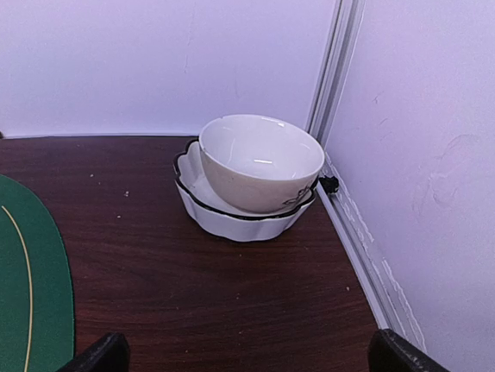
the white bowl @ (x=260, y=162) offset from gripper (L/R):
1.4 cm right
fingers to the scalloped white dish @ (x=241, y=220) forward along the gripper's axis:
14.3 cm
the white bowl @ (x=260, y=162) depth (from camera):
31.2 cm
forward gap from the fingertips along the gripper's pointing direction to the wall rail @ (x=358, y=242):
19.8 cm
gripper lateral delta to the wall rail @ (x=358, y=242):
12.3 cm right
